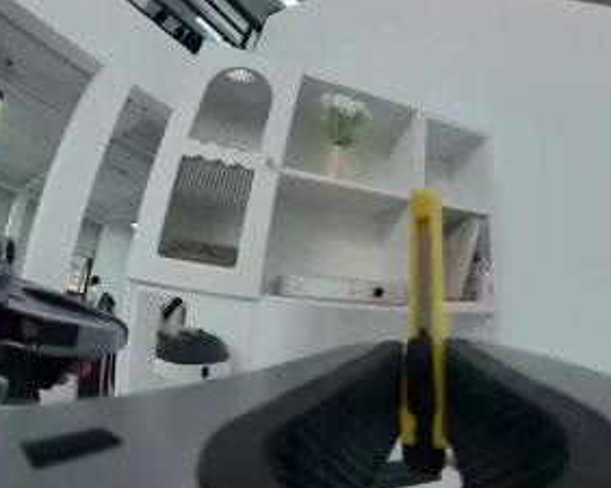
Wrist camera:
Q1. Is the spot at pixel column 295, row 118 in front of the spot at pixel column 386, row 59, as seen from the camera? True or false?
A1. true

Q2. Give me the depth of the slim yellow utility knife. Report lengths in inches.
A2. 4.3

